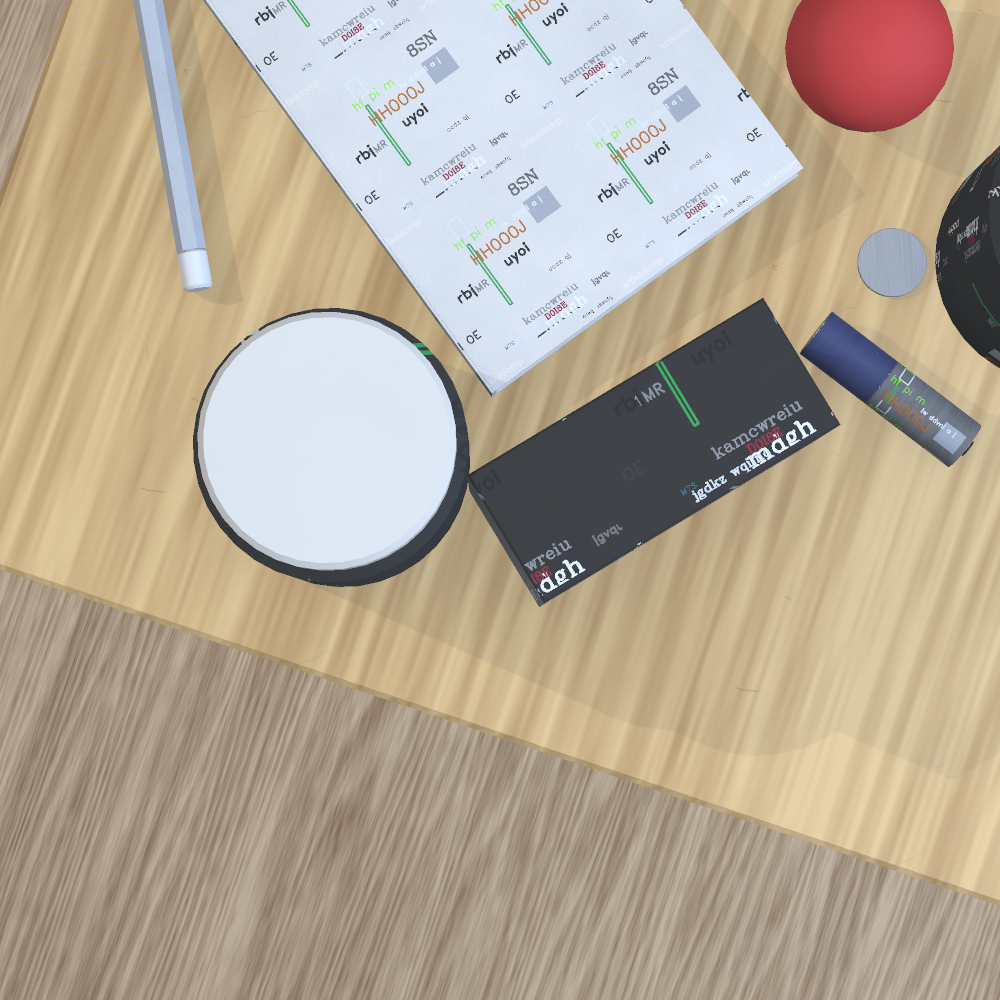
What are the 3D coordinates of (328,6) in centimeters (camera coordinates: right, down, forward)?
(-5.9, -17.1, 91.0)

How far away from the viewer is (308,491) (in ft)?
2.687

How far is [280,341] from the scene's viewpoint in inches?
32.34

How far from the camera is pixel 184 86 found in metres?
0.924

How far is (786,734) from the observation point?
91.2cm

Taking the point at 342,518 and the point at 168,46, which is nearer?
the point at 342,518

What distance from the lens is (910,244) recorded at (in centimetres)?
92.0

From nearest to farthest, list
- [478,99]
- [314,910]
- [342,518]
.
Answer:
[342,518] → [478,99] → [314,910]

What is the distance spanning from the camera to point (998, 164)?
2.677ft

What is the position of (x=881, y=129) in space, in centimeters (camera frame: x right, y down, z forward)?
(13.0, -12.6, 89.5)

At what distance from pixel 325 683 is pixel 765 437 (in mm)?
758

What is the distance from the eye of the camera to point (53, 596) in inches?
61.10

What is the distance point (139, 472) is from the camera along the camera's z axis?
3.008 ft

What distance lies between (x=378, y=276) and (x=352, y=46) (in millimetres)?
80

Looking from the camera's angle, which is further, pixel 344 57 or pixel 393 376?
pixel 344 57

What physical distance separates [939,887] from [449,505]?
0.790 meters

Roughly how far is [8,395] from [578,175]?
0.212m
